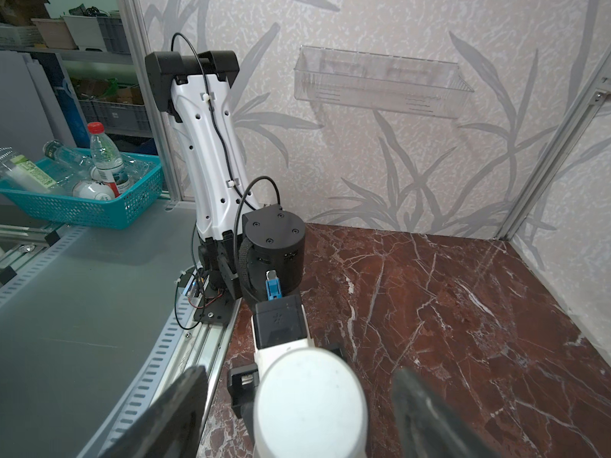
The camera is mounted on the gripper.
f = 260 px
[request] Tell me the distance from the viewpoint to the point at (301,330). Report lengths in cm. Answer in JSON.
[reply] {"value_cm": 15.2}
[request] I need the actual distance from the point at (456,323) to the point at (581,62), not the on-screen one. Report lengths in cm. Answer in JSON.
[reply] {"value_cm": 57.7}
[request] What's the camera's distance to the point at (520,204) (cm)? Answer in JSON.
[reply] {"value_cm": 74.1}
[request] How far away does the point at (581,62) sit from the point where this was shot (cm)? Answer in JSON.
[reply] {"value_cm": 56.5}
[request] i need the depth for the point at (144,169)
Report lengths in cm. Answer in JSON.
[reply] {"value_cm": 75.4}
[request] Find the depth of the point at (456,323). Report lengths in cm. Answer in JSON.
[reply] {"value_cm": 53.9}
[request] which is nearer, the point at (371,163) or the point at (509,403)
Answer in JSON.
[reply] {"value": "point at (509,403)"}
[request] Estimate the true distance between the point at (509,403) and the point at (301,330). Report lengths in cm. Answer in JSON.
[reply] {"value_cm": 48.4}
